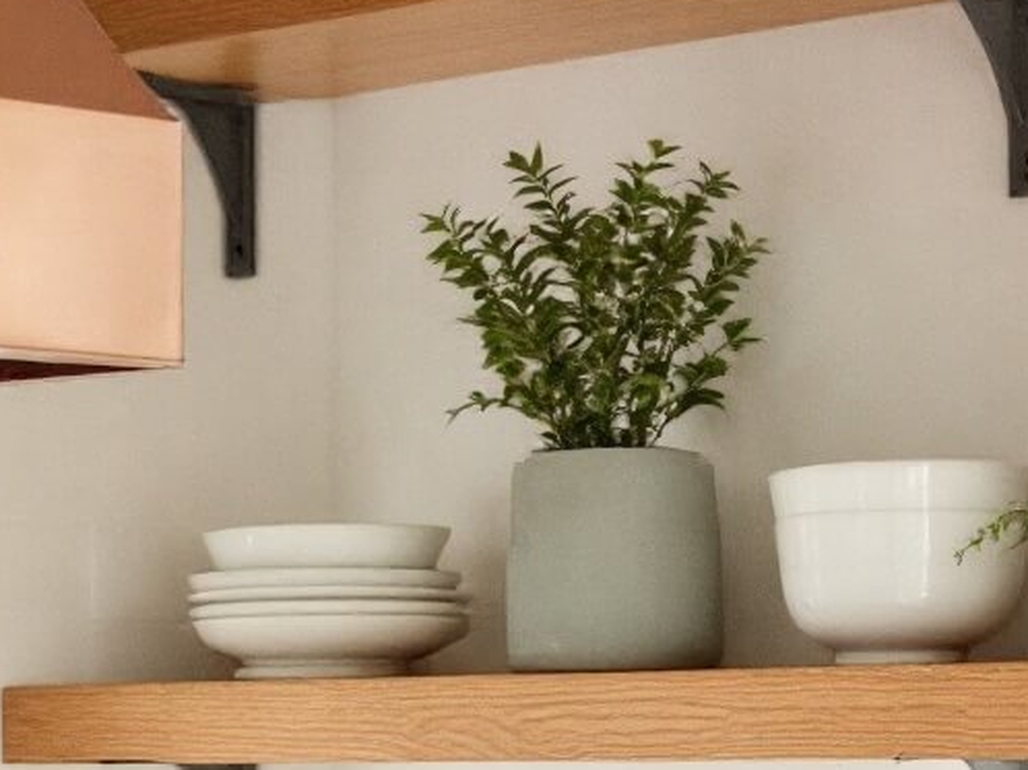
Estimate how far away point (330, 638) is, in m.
3.213
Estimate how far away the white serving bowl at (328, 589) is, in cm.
319.9
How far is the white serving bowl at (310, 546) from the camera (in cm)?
319.5
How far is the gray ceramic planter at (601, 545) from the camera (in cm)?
301.8
